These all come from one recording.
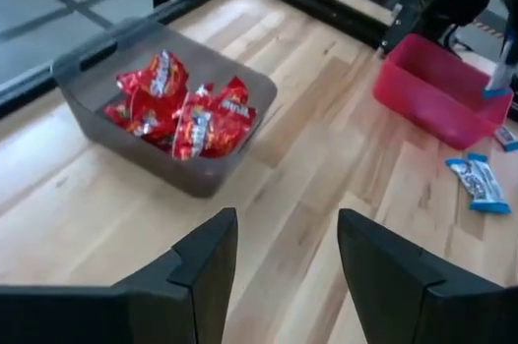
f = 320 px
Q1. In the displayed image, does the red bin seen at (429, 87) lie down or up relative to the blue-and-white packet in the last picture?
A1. up

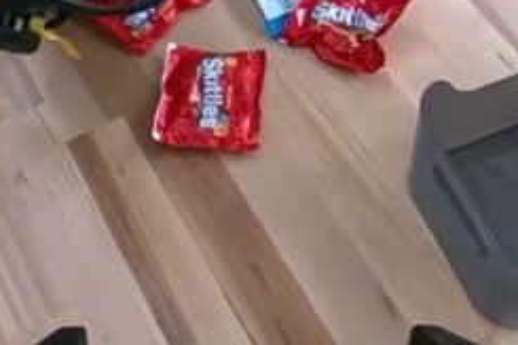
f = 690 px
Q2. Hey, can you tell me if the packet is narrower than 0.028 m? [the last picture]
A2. no

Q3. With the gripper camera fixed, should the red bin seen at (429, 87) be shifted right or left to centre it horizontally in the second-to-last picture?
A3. left

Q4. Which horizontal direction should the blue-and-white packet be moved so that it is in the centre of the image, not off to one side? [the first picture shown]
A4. left

